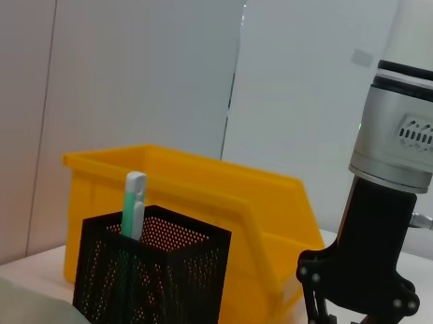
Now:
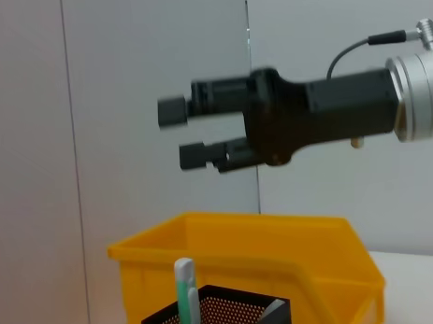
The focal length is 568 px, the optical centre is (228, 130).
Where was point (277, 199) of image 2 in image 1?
[239, 158]
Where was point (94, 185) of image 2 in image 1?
[63, 94]
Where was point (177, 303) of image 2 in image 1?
[121, 213]
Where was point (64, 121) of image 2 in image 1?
[47, 22]
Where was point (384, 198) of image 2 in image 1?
[342, 178]
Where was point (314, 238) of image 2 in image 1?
[267, 192]
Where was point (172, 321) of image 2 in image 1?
[113, 229]
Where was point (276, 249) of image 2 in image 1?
[228, 196]
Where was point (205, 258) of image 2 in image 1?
[158, 182]
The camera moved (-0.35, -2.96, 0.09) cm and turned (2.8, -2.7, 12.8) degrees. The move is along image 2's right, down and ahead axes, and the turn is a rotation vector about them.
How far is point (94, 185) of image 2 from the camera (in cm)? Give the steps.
Same point in image 1: (63, 94)
Lens distortion: small
Without the rotation = (63, 94) rotated by (-2.8, 2.7, -12.8) degrees = (91, 156)
Parallax in y = 156 - 185 = -29 px
Pixels from centre = 156 - 130 = 26 px
Depth = (focal length · move down - pixels from centre · move ahead) / parallax = (568 · (-2.96) - 26 · 0.09) / (-29) = (-1681.28 - 2.34) / (-29) = -1683.62 / (-29) = 58.1 cm
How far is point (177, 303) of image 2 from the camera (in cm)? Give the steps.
Same point in image 1: (121, 213)
Lens distortion: small
Without the rotation = (121, 213) rotated by (-2.8, 2.7, -12.8) degrees = (172, 259)
Parallax in y = 259 - 303 = -44 px
Pixels from centre = 259 - 130 = 129 px
Depth = (focal length · move down - pixels from centre · move ahead) / parallax = (568 · (-2.96) - 129 · 0.09) / (-44) = (-1681.28 - 11.61) / (-44) = -1692.89 / (-44) = 38.5 cm
